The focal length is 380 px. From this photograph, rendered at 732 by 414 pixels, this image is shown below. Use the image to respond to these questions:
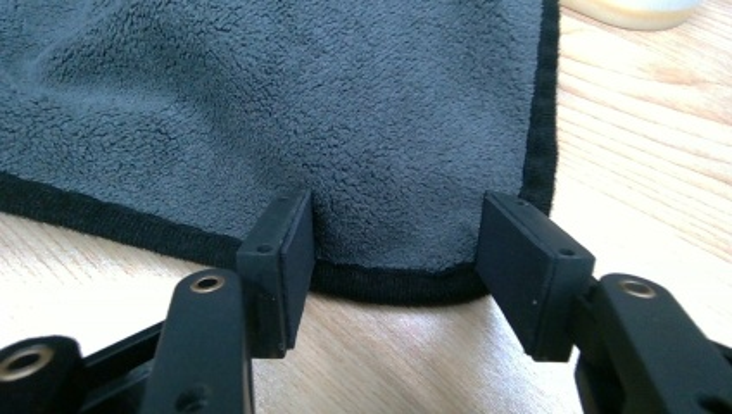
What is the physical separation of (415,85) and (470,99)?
1.9 centimetres

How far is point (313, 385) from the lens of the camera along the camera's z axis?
0.10 meters

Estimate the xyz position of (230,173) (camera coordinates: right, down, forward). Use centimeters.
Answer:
(-3.8, -1.0, 10.7)

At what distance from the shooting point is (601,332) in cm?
6.2

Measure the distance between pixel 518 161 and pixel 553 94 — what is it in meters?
0.03

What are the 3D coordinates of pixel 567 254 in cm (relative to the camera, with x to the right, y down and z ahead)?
(3.8, 0.9, 6.9)

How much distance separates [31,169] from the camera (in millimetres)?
108

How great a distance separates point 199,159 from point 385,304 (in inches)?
2.66

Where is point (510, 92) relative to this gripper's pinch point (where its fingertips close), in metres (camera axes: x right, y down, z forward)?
(0.039, -0.047, 0.011)

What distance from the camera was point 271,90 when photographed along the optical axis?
0.12 metres

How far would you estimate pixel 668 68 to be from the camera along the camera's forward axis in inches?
6.30

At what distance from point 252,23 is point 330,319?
91mm

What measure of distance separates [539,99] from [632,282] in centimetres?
7.7

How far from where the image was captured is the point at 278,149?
10.4 cm

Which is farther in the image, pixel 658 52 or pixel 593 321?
pixel 658 52

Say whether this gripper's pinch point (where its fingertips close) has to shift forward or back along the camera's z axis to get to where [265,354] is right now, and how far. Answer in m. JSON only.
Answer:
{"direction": "back", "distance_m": 0.039}

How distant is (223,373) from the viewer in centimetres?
5.0

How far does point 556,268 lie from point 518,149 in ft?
0.19

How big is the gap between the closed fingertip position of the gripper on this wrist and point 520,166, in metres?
0.04

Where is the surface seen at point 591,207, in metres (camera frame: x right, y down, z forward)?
(0.076, 0.000, 0.125)

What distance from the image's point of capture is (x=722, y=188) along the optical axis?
130 millimetres

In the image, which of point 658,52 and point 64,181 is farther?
point 658,52

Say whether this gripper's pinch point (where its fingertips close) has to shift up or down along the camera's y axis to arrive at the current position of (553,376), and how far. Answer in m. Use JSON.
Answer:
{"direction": "down", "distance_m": 0.037}

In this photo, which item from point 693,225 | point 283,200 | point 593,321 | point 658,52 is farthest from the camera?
point 658,52

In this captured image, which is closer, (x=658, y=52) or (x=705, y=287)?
(x=705, y=287)

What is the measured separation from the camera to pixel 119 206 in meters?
0.10

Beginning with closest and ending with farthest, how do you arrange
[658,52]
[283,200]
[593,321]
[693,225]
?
[593,321], [283,200], [693,225], [658,52]
